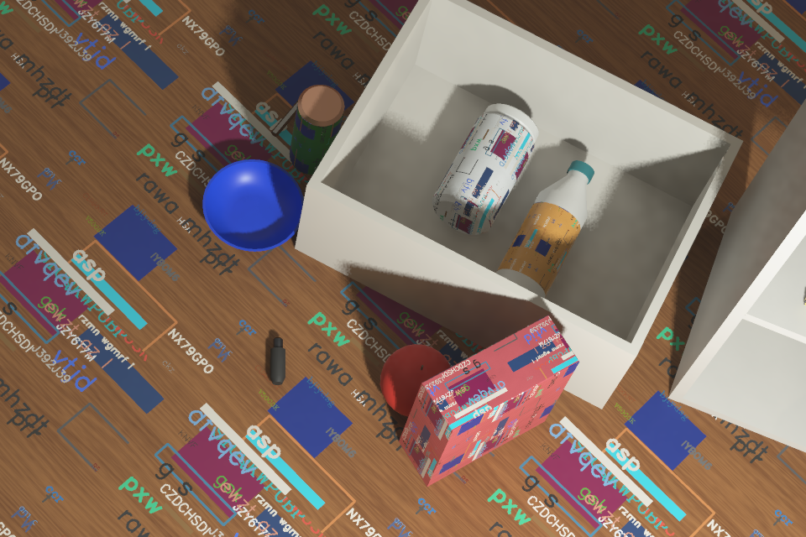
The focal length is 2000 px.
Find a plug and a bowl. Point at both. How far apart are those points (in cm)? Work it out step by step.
Plug: pixel (277, 362), depth: about 224.5 cm
Bowl: pixel (253, 205), depth: about 233.3 cm
Offset across the image: about 18.2 cm
Depth offset = 233.3 - 224.5 = 8.8 cm
Total distance = sqrt(offset across the image^2 + depth offset^2) = sqrt(18.2^2 + 8.8^2) = 20.2 cm
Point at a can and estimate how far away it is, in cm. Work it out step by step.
Position in the image: (315, 127)
Edges: (294, 126), (336, 133)
Size in pixels = sqrt((336 - 294)^2 + (133 - 126)^2) = 43 px
Physical size: about 4.9 cm
Depth = focal length * physical size / size in pixels = 2000 * 4.9 / 43 = 227.9 cm
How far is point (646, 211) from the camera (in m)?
2.395
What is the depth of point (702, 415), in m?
2.303
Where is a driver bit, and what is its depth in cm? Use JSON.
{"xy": [285, 121], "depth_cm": 237.7}
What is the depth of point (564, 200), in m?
2.317
